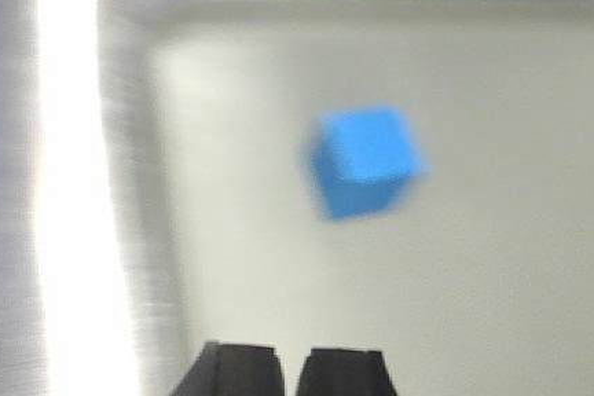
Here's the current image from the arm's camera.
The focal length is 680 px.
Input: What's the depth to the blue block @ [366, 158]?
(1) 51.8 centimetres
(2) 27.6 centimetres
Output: (2)
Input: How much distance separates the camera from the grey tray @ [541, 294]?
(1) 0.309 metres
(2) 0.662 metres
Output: (1)
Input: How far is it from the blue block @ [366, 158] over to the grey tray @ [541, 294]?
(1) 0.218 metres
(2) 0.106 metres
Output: (2)
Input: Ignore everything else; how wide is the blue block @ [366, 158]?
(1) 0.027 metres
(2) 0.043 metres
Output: (2)
